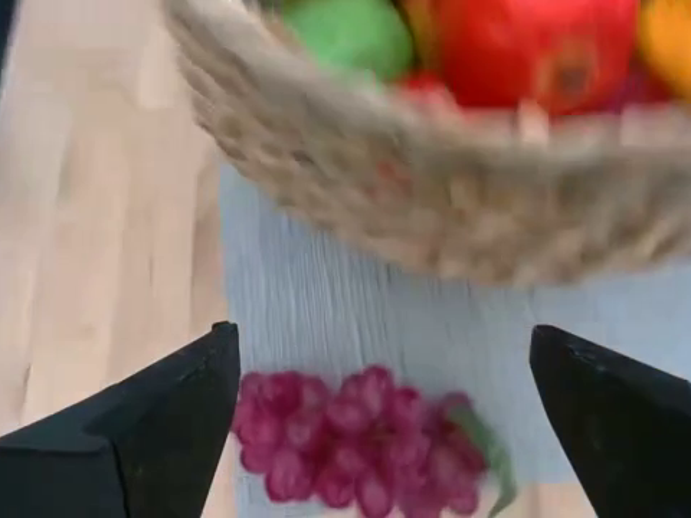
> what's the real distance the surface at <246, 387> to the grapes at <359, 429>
Roughly 0.070 m in a straight line.
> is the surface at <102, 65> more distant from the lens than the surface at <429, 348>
Yes
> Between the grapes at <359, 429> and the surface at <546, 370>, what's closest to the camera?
Closer: the surface at <546, 370>
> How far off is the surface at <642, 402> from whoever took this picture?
0.071 m.
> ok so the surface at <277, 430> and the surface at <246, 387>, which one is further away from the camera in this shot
The surface at <246, 387> is more distant.
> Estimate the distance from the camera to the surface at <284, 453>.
Looks like 0.210 m.
